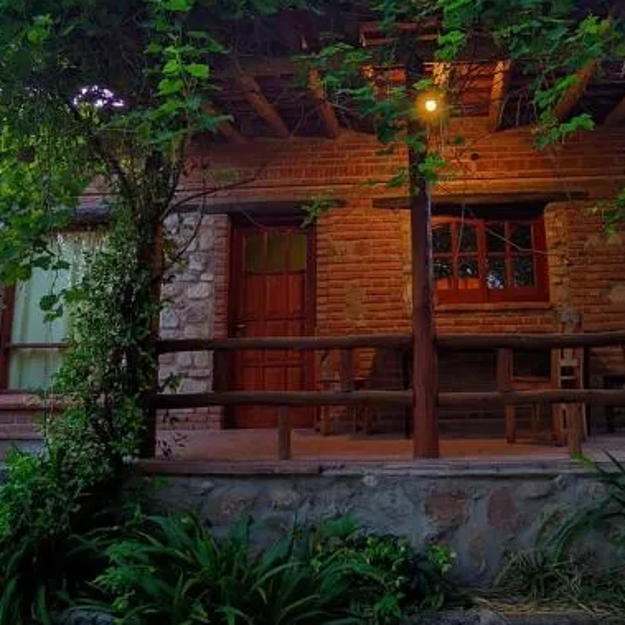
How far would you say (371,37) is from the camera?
3463 millimetres

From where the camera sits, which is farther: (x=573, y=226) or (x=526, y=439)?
(x=573, y=226)

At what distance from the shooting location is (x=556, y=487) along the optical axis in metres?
3.28

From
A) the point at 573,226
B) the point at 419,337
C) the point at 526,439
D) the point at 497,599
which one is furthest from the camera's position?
the point at 573,226

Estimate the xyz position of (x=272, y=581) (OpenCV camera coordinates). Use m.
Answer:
(-0.17, 1.21, 2.89)

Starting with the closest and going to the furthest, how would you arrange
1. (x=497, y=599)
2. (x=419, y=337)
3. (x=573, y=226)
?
(x=497, y=599)
(x=419, y=337)
(x=573, y=226)

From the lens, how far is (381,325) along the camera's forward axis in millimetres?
5918

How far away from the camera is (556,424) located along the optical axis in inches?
182

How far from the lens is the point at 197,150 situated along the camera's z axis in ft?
19.2

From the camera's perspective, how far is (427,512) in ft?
11.0

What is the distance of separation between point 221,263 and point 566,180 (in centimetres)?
350

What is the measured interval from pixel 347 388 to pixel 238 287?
2596 millimetres

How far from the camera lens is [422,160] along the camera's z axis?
3.56m

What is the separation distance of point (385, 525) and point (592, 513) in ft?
3.58

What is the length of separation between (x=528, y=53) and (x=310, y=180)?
3274 millimetres

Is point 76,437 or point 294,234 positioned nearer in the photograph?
point 76,437

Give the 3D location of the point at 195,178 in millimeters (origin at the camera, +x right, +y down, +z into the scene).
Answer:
(-1180, -1368, 6210)

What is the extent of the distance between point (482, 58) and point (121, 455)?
313 centimetres

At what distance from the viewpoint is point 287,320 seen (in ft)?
20.6

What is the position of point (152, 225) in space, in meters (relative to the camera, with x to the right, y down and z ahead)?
(-0.94, -0.53, 3.67)

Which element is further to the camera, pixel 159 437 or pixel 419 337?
pixel 159 437

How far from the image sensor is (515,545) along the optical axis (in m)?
3.27

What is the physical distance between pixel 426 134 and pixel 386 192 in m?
2.35
